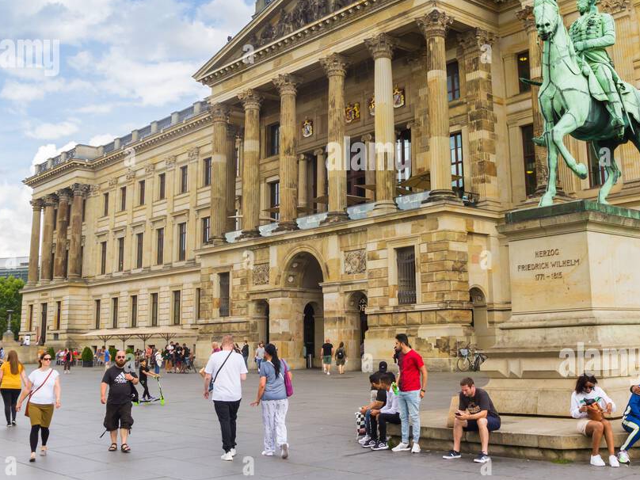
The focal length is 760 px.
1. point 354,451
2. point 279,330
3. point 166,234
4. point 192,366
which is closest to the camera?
point 354,451

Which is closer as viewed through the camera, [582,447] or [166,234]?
[582,447]

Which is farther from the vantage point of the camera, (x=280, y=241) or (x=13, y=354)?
(x=280, y=241)

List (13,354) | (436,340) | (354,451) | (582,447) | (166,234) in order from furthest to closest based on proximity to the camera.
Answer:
(166,234), (436,340), (13,354), (354,451), (582,447)

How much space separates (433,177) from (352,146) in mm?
9088

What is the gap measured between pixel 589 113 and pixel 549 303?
382cm

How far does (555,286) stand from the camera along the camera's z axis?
495 inches

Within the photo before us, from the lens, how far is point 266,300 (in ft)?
139

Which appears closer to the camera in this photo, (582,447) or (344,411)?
(582,447)

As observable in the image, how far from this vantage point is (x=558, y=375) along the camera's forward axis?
470 inches

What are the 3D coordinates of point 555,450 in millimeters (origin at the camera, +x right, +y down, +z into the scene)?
(3098, 2759, 9981)

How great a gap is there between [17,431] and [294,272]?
25.3 metres

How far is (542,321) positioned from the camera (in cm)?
1253

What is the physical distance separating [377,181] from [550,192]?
2336cm

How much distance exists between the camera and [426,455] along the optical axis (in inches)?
440

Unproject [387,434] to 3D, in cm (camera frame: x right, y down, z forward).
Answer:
(110, 312, 1240)

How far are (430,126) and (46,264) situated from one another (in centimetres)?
5596

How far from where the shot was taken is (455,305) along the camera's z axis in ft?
108

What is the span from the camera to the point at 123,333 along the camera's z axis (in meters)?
62.6

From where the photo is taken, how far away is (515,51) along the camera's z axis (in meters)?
37.3

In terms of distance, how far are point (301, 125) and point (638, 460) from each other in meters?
38.9

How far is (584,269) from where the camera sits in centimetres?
1212

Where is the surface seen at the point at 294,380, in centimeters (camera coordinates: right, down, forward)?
(-103, 573, 3161)
